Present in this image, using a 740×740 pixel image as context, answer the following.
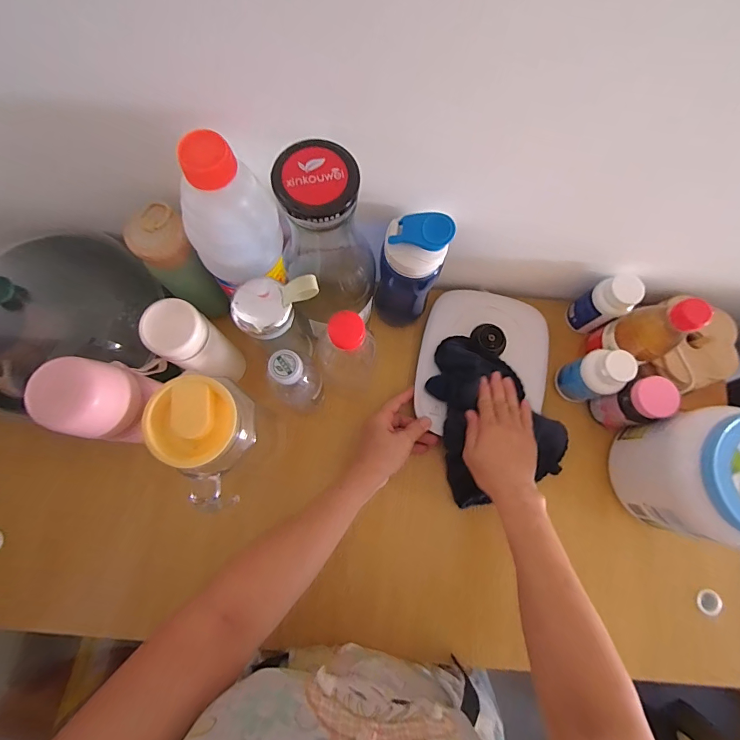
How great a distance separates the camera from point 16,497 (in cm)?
57.2

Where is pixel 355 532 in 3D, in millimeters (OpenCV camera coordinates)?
(-19, 211, 527)

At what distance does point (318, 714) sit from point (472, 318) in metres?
0.445

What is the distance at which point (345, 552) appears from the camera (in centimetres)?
52.6

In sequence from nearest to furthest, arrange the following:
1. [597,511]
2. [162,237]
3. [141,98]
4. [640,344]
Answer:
[162,237], [640,344], [597,511], [141,98]

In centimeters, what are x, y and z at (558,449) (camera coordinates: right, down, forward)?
(24.5, 10.3, 52.7)

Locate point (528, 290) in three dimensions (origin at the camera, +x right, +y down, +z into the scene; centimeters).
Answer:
(22.8, -11.4, 58.2)

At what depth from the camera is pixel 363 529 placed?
0.528 m

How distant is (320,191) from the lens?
294mm

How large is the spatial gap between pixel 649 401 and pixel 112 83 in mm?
804

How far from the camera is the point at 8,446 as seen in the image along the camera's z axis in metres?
0.554

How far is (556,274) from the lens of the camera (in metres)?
0.555

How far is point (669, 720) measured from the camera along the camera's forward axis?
1.135 m

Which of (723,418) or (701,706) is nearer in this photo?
(723,418)

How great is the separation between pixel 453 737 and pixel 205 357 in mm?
377

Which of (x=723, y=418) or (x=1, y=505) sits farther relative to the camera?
(x=1, y=505)

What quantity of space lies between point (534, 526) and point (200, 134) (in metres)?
0.464

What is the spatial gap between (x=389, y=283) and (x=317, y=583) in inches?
15.39

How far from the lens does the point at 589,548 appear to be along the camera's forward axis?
53.0cm

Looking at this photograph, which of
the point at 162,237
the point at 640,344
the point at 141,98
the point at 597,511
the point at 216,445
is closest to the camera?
the point at 216,445

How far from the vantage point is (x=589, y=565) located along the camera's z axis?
1.732ft

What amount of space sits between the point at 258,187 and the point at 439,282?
309 millimetres

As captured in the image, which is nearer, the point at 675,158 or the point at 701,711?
the point at 675,158
